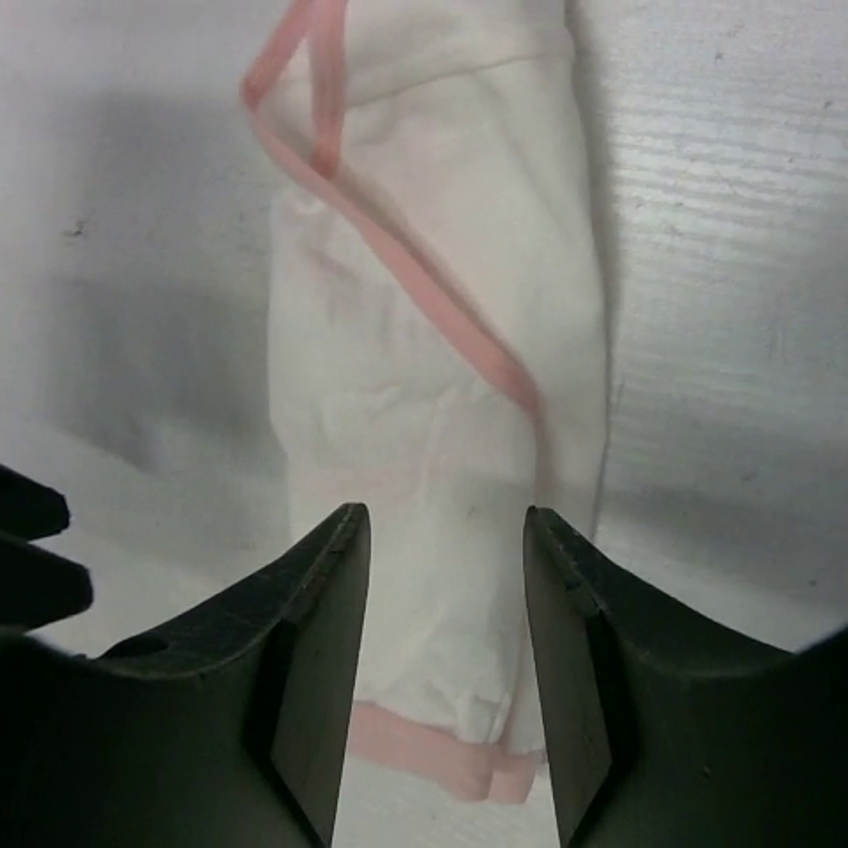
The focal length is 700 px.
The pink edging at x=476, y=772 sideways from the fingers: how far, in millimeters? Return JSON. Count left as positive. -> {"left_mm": -11}
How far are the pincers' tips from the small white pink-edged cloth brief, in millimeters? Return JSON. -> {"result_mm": 50}
